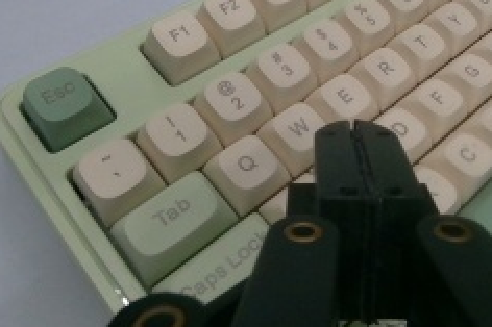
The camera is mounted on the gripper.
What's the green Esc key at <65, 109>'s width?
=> 1.8 cm.
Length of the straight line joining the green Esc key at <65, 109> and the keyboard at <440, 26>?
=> 12.4 cm.
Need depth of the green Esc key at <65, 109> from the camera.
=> 12.0 cm.
